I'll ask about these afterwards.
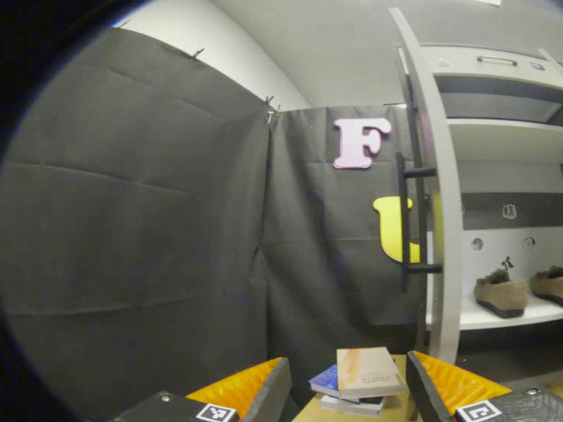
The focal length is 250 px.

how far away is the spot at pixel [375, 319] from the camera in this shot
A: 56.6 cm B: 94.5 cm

B: 94.5 cm

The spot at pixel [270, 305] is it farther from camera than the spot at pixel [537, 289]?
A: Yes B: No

A: Yes

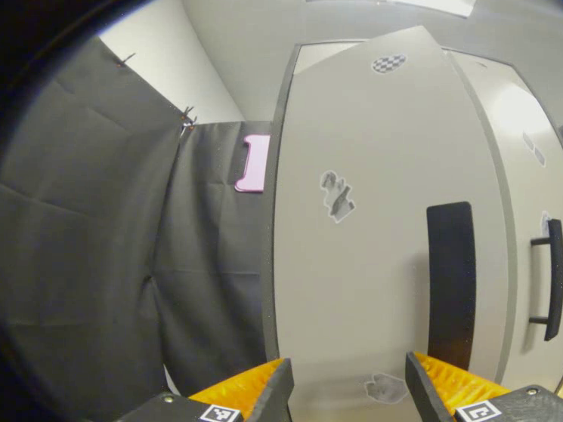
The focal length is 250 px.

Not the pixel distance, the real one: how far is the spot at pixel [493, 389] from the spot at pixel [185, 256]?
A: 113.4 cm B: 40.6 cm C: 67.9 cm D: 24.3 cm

A: 113.4 cm

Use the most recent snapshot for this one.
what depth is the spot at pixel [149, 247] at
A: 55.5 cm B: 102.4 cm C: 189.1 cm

B: 102.4 cm

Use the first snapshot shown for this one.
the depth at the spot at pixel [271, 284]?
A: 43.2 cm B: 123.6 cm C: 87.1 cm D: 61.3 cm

B: 123.6 cm

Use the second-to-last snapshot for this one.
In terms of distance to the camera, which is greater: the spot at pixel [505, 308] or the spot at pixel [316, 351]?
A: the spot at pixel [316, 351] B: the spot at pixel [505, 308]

A: the spot at pixel [316, 351]

